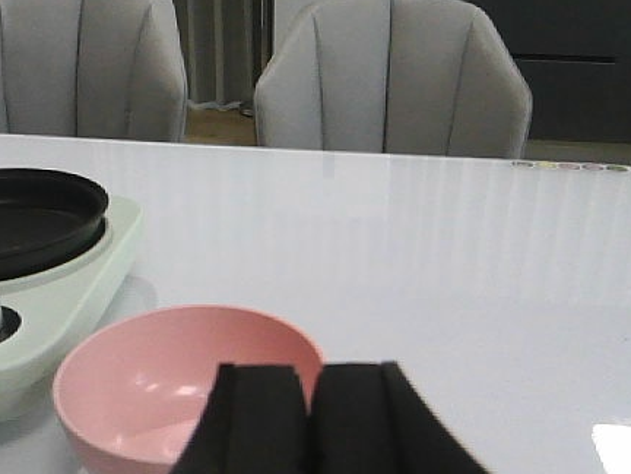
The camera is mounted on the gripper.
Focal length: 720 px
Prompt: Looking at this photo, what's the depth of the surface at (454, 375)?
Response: 0.473 m.

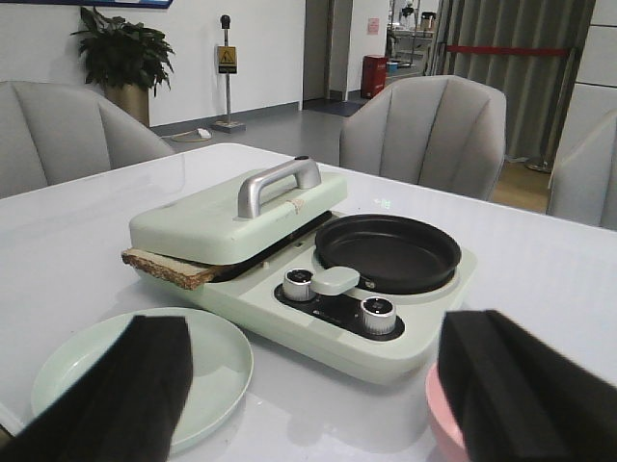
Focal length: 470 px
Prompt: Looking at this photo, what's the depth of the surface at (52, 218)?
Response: 0.762 m.

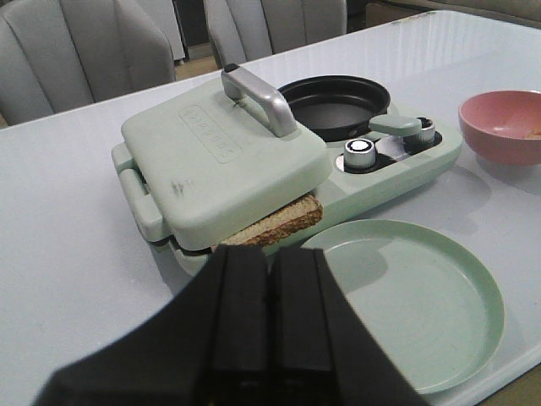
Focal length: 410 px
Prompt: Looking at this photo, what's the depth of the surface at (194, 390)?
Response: 0.061 m.

